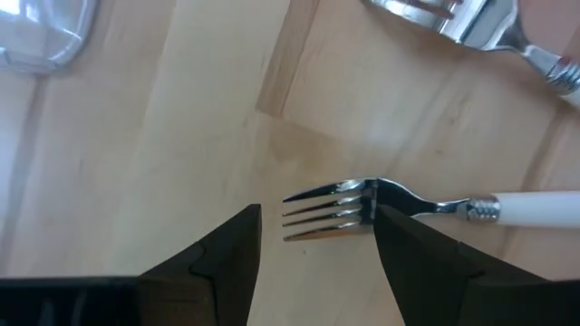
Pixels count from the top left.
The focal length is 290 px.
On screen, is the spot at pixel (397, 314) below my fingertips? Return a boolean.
true
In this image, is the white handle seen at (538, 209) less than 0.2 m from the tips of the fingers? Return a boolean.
true
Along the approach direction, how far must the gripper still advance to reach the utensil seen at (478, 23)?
17 mm
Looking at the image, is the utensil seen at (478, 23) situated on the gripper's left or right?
right
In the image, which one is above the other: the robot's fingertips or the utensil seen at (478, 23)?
the utensil seen at (478, 23)
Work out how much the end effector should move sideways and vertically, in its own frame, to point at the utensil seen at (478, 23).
55 mm to the right, 68 mm up
